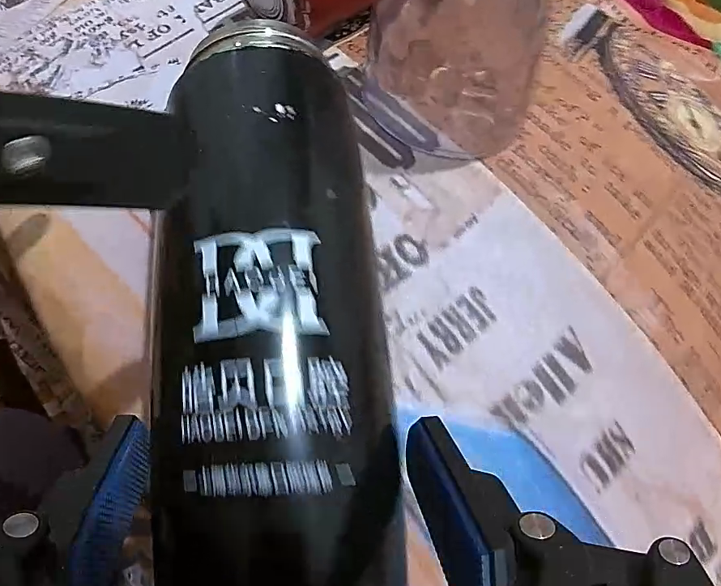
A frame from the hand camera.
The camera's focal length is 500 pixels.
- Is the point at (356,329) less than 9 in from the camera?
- yes
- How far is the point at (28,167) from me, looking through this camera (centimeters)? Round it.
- It's about 6 cm away.
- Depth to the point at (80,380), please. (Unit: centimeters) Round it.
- 16 cm or so.
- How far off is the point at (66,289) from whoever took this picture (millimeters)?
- 170 mm from the camera.
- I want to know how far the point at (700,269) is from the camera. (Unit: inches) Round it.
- Looks like 7 in.
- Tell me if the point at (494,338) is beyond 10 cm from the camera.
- yes
